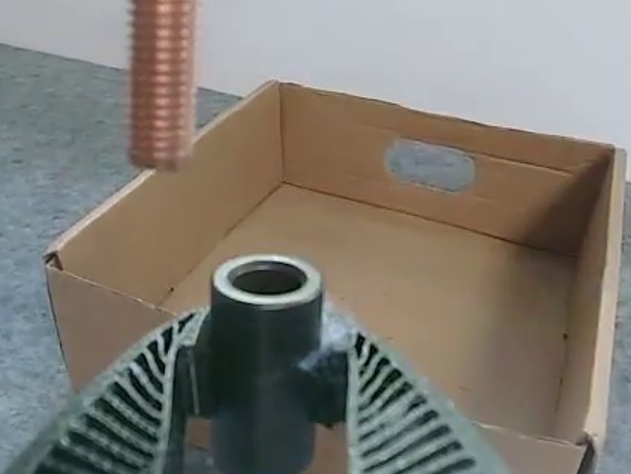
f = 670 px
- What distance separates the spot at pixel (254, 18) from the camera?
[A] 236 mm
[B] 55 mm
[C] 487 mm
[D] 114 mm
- C
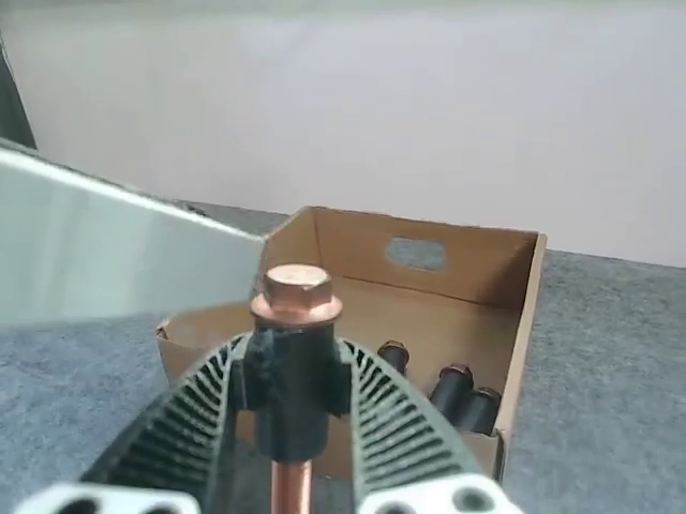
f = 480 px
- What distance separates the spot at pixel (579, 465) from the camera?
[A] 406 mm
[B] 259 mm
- B
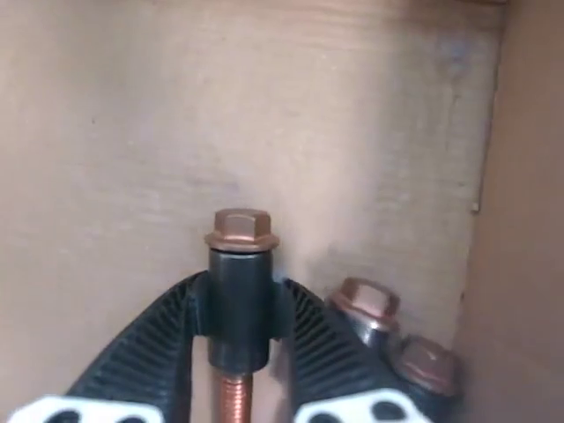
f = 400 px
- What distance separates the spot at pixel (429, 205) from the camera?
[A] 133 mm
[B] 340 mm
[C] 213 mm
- A
